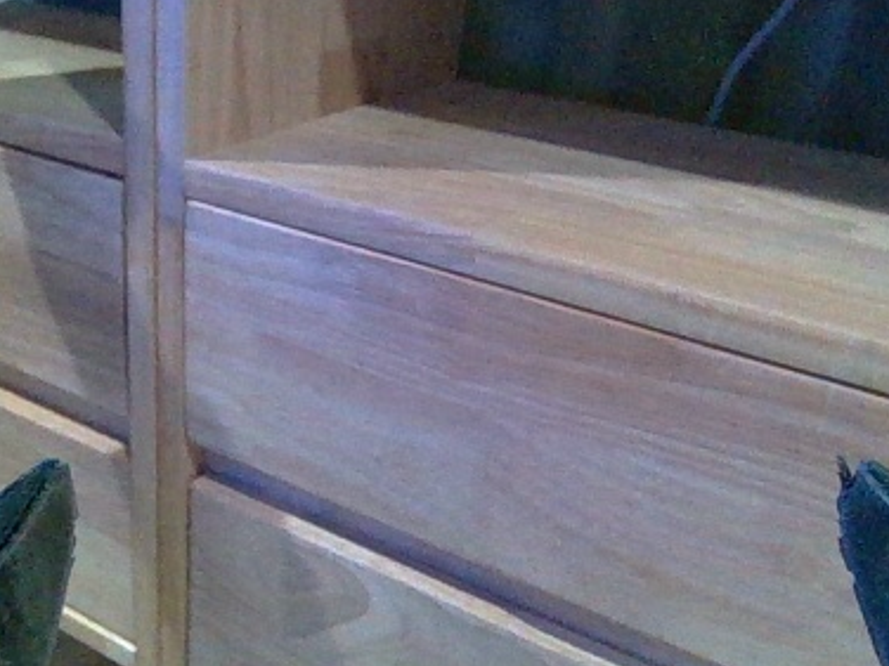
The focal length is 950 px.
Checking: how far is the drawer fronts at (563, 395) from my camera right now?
Roughly 37.8 cm.
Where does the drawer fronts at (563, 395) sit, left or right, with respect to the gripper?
right
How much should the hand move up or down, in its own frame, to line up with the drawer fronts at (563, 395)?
15.8 cm down.
